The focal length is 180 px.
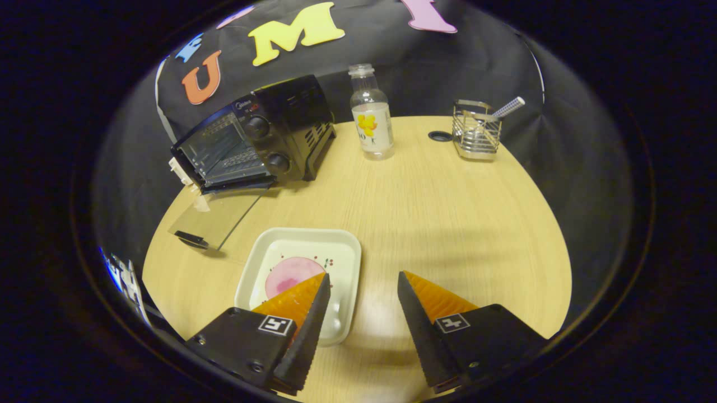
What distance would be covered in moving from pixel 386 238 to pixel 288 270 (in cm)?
12.7

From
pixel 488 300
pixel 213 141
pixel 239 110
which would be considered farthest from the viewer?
pixel 213 141

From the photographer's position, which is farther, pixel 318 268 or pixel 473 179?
pixel 473 179

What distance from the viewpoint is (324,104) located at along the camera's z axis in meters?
0.353

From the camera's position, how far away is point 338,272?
18.5cm

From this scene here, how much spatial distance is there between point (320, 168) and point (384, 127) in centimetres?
14.7

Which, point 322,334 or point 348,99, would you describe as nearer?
point 322,334

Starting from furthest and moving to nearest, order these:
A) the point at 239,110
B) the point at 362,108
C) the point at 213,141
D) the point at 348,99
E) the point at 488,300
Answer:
the point at 348,99 > the point at 213,141 > the point at 362,108 > the point at 239,110 > the point at 488,300

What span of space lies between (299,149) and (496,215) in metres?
0.310

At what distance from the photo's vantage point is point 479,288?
0.137m

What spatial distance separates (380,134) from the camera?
274mm

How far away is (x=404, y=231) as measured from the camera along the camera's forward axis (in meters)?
0.206

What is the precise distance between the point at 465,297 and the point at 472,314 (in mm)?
97

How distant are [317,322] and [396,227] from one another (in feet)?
0.497

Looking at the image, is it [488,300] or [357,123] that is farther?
[357,123]

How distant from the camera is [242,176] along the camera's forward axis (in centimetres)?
30.9

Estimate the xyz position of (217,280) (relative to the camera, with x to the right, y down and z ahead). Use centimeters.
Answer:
(-22.7, 13.6, 19.3)

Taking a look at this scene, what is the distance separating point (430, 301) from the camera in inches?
3.56

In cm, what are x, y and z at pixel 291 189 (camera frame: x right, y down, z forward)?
(-12.2, -3.2, 30.4)

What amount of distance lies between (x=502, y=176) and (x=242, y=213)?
48.1cm

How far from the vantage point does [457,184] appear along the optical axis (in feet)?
0.794

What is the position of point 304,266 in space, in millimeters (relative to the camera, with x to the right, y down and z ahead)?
(-65, 81, 195)

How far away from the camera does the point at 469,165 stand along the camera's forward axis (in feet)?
0.884
